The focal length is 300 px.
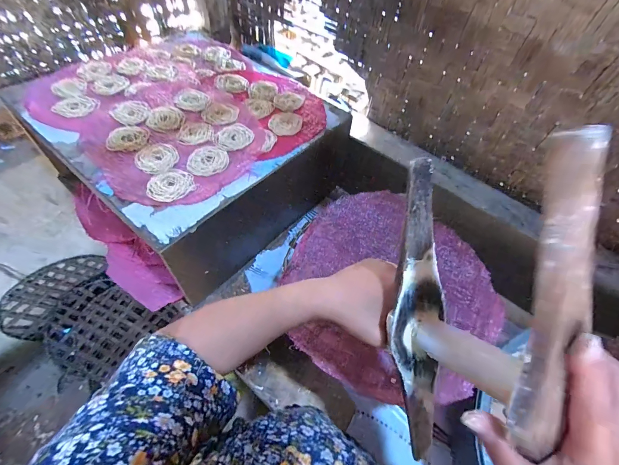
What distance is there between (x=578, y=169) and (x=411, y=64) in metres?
0.75

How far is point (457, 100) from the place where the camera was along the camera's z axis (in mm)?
729

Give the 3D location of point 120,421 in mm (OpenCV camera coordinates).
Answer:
(-134, 133, 211)

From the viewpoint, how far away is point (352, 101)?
1.00 meters

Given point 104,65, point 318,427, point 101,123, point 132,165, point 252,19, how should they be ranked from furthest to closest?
point 252,19 > point 104,65 > point 101,123 > point 132,165 > point 318,427

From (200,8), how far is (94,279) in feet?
3.56

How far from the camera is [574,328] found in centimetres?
15.7

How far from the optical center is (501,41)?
1.956 ft

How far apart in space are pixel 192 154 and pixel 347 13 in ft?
1.93

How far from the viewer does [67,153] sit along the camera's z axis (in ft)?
1.87

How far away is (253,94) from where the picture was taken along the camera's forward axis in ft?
2.36

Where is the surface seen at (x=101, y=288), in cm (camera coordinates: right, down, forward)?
(-84.5, 22.5, 121.2)

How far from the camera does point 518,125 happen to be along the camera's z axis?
678 mm

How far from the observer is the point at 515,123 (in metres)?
0.68

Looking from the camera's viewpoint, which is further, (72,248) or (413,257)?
(72,248)

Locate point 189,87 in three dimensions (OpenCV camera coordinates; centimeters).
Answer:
(-28.2, -34.0, 70.1)

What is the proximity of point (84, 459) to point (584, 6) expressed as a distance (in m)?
0.84

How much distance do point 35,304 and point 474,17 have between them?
158.8 cm

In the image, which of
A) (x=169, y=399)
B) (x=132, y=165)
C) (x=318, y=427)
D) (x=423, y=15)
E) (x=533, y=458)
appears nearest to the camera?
(x=533, y=458)

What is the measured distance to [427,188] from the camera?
236 mm

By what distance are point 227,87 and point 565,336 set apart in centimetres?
77.1

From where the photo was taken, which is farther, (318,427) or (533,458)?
(318,427)

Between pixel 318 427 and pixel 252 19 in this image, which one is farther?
pixel 252 19
